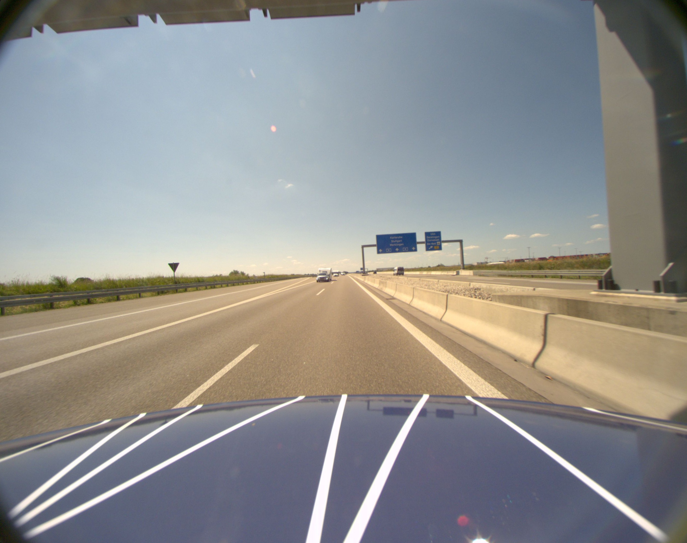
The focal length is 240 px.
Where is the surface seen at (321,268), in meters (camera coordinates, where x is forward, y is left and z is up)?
(46.86, 4.61, 1.06)

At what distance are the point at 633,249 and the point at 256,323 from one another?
8.82m

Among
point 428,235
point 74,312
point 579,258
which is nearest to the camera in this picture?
point 74,312

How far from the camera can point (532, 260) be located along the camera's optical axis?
1400 inches

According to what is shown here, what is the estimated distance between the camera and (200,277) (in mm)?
33888

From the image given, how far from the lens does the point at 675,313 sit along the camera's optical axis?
278 cm

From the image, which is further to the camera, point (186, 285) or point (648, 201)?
point (186, 285)

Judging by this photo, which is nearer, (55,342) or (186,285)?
(55,342)

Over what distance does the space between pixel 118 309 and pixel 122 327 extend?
6.71 m

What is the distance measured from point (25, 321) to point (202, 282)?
23.8 meters

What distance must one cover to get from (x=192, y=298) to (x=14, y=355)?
43.7 feet

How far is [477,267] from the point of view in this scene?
161 feet

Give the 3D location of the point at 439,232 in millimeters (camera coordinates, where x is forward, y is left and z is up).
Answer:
(52648, -20645, 9130)

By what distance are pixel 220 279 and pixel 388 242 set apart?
3363 centimetres

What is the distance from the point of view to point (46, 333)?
7.77m

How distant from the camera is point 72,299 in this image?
47.9ft

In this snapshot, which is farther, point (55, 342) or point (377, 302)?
point (377, 302)

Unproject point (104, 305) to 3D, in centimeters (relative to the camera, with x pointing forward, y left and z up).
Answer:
(1533, 1531, -200)

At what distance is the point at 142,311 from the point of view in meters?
12.1

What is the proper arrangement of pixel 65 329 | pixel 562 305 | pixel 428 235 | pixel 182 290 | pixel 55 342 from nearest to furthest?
pixel 562 305 < pixel 55 342 < pixel 65 329 < pixel 182 290 < pixel 428 235

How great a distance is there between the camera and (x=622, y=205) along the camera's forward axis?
3354mm

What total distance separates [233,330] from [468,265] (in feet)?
182

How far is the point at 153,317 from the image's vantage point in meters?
10.3
